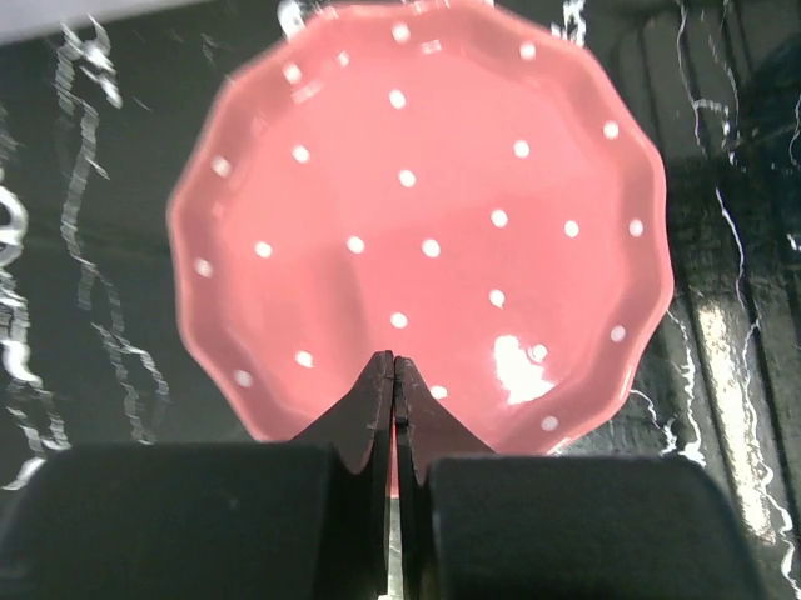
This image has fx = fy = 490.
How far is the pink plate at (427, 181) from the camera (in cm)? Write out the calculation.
Real size ≈ 19.4 cm
Opposite edges: (169, 226), (663, 226)
Size in the image = 663 - 169 = 494 px
Distance = focal length * real size / size in the image = 490 * 19.4 / 494 = 19.2 cm
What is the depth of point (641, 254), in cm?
19.7
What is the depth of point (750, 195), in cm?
21.3
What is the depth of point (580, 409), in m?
0.198
